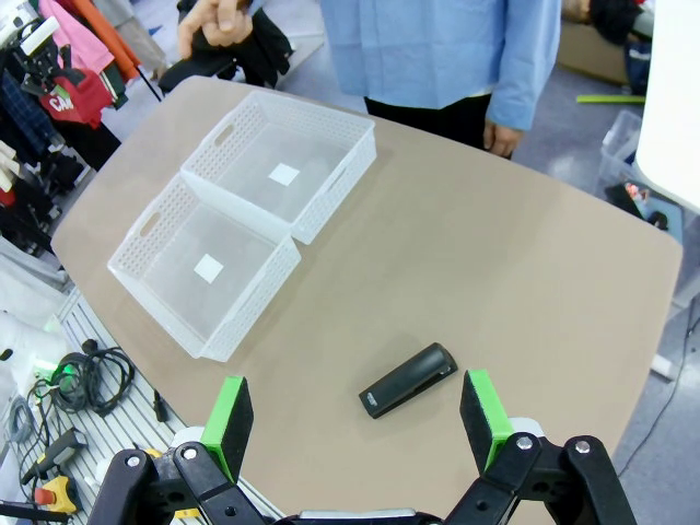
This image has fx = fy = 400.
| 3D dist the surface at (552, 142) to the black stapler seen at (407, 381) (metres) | 1.688 |
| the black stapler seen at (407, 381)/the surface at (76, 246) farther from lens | surface at (76, 246) |
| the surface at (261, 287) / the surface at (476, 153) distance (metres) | 0.387 |
